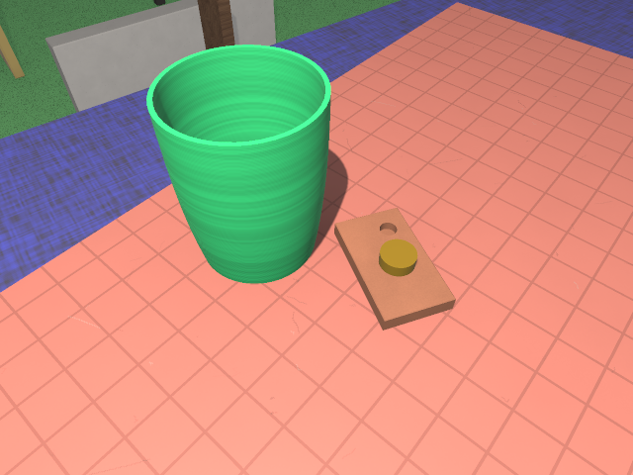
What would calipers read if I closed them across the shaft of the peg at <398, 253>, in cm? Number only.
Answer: 2
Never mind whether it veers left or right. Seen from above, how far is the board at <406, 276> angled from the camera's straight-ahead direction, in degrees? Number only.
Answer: 19
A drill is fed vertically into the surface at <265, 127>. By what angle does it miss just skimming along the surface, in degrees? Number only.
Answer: 3
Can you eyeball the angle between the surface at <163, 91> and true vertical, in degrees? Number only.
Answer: 0
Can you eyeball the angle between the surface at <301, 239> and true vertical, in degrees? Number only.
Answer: 6
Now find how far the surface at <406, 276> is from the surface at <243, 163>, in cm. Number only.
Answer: 11
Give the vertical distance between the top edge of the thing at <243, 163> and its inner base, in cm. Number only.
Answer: 9
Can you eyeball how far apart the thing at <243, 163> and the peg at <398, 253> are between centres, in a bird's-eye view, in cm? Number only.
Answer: 8
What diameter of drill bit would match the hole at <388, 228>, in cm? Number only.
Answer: 1
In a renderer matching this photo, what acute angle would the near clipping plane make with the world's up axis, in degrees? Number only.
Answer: 49
